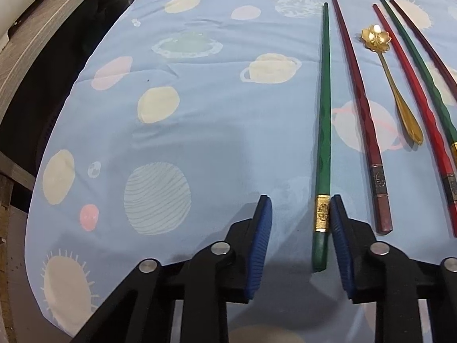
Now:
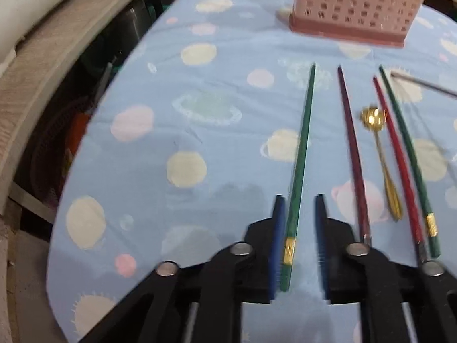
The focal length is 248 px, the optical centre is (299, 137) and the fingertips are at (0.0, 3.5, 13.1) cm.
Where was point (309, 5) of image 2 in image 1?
out of view
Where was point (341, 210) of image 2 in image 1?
[341, 135]
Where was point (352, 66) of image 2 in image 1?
out of view
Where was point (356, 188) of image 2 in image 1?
[359, 109]
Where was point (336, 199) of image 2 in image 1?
[335, 122]
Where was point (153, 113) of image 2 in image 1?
[132, 59]
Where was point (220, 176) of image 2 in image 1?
[193, 106]
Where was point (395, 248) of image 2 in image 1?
[416, 180]
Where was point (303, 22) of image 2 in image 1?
out of view
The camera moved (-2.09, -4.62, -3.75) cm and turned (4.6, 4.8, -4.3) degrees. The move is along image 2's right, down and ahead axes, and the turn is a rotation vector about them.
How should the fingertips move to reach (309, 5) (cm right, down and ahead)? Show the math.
Same point in image 1: out of view, so can't triangulate
Estimated depth ~ 29.6 cm
Right of the camera ~ 1.3 cm
Down from the camera ~ -17.5 cm
From the fingertips = (right, down, depth) - fingertips = (1.3, -17.5, 29.6) - (0.0, 3.5, 13.1) = (1.3, -21.0, 16.5) cm
Between the fingers? no
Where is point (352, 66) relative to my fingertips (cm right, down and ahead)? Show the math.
Same point in image 1: out of view, so can't triangulate
Estimated depth ~ 29.8 cm
Right of the camera ~ 6.6 cm
Down from the camera ~ -8.9 cm
From the fingertips = (right, down, depth) - fingertips = (6.6, -8.9, 29.8) - (0.0, 3.5, 13.1) = (6.6, -12.4, 16.7) cm
Between the fingers? no
